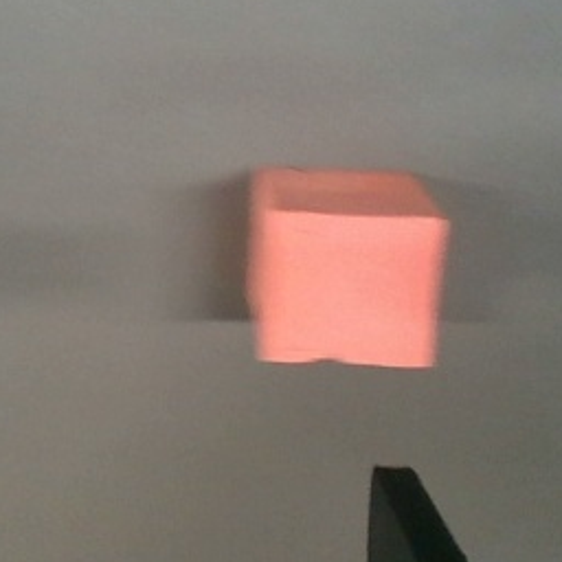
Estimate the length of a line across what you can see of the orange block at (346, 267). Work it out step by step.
Actual size ≈ 7.6 cm
Endpoints: (344, 362), (350, 171)
Apparent size = √((350 - 344)² + (362 - 171)²) = 191 px
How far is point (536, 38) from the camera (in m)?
0.331
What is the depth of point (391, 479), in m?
0.142
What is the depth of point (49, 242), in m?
0.364
